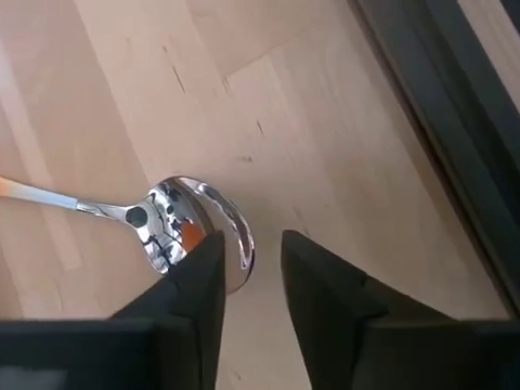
**Lateral shift needed to align the end effector with the spoon @ (x=178, y=215), in inches? No need to be exact. Return JSON. Positive means right.**
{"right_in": -1}

**How far away does the spoon @ (x=178, y=215) sit from the point where this was shot, in inches? No need to be exact. Return JSON.**
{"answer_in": 5}

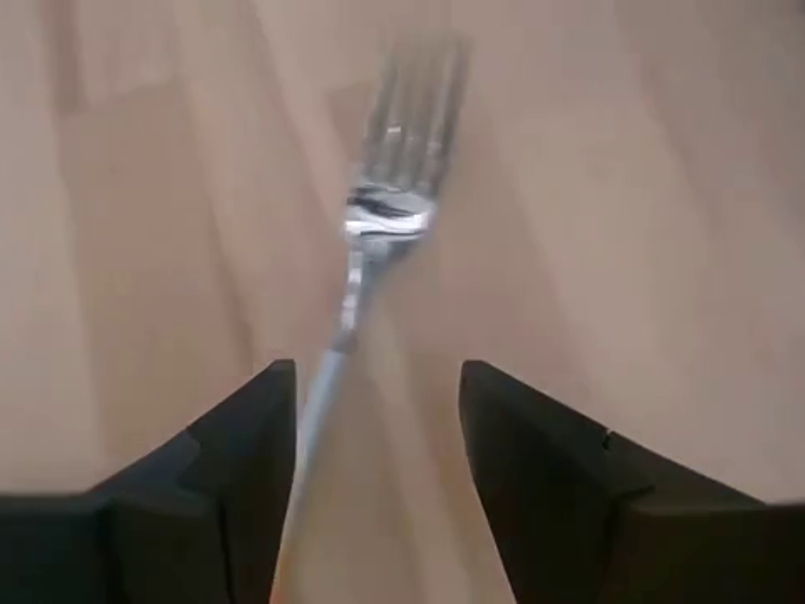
**How far away does the fork sit from the point where this was shot, in inches? No need to be exact. Return JSON.**
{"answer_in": 6}

